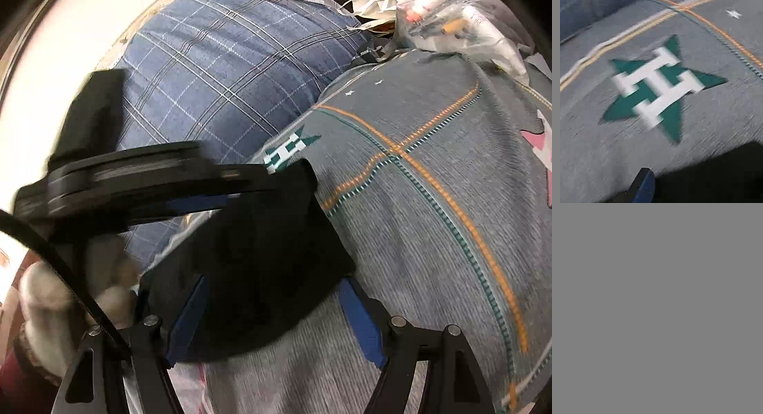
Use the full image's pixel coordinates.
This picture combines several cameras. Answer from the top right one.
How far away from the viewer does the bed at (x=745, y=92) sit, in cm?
17.8 cm
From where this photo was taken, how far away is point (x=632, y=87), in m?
0.185 m
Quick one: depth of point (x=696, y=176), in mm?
138 mm
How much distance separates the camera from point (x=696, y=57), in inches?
7.9 in
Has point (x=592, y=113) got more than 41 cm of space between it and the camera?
No
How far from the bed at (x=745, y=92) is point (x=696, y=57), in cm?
5.8 cm
